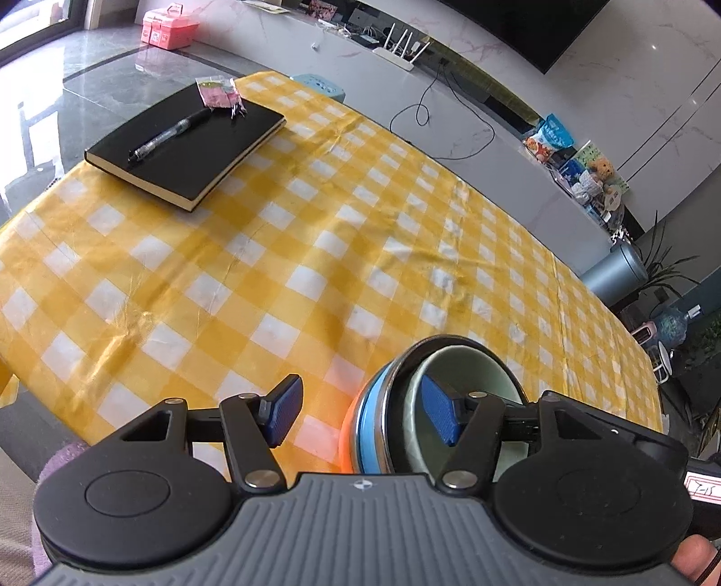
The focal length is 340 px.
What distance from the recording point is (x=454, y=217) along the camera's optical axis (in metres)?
0.456

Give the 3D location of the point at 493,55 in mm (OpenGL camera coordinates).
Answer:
(626, 1167, -1191)

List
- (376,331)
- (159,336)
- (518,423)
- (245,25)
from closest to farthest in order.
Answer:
(518,423) < (159,336) < (376,331) < (245,25)

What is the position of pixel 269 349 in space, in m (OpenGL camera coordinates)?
(-0.067, -0.035, -0.236)

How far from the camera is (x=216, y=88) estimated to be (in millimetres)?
332

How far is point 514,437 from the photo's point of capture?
0.091 meters

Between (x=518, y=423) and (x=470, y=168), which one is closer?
(x=518, y=423)

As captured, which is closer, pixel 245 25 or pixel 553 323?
pixel 553 323

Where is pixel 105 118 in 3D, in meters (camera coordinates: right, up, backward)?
(-0.856, 0.609, -0.752)

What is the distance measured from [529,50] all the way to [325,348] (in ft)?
5.228

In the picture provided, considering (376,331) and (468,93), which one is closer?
(376,331)

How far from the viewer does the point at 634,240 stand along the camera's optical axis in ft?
5.105

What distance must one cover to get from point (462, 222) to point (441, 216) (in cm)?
4.1

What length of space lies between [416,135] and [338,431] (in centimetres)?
146.8

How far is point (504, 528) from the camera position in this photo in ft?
0.145

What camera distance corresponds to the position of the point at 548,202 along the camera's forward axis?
1416 millimetres

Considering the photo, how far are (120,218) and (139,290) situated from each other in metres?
0.076

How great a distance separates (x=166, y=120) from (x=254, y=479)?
14.10 inches

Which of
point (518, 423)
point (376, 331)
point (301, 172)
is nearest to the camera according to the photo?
point (518, 423)

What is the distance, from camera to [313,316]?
26.7 centimetres

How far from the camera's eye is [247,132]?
1.044 feet

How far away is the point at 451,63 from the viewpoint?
1300 millimetres

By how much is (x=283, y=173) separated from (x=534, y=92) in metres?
1.569
